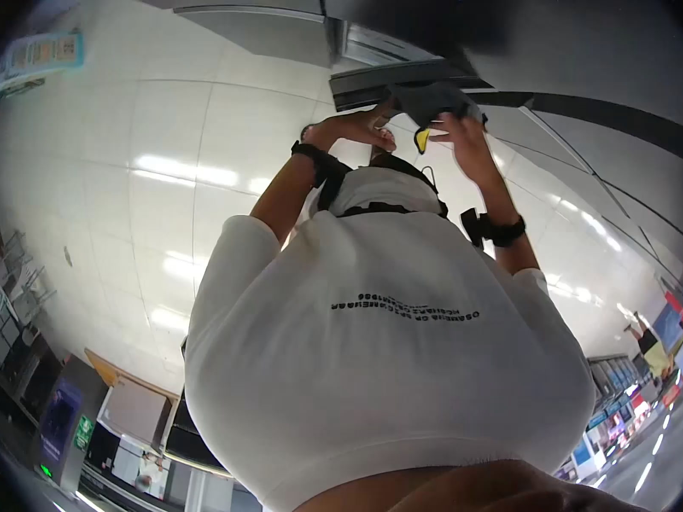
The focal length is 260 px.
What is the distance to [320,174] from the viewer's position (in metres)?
0.493

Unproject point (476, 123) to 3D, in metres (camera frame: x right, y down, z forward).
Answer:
(0.185, -0.184, 0.294)

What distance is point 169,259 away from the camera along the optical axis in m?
1.646

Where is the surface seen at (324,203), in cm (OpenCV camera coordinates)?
(-3.0, -9.0, 44.5)

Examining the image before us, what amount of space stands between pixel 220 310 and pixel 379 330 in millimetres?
151

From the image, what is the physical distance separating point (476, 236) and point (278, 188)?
33.0 centimetres

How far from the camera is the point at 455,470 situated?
11.2 centimetres

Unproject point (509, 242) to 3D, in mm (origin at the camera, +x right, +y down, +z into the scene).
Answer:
(252, -21, 337)

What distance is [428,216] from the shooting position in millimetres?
368

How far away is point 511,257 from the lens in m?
0.345

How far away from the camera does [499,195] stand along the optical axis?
0.313 m

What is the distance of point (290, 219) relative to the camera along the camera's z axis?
41.5 cm

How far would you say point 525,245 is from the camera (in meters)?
0.341

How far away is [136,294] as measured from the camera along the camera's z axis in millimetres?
1931
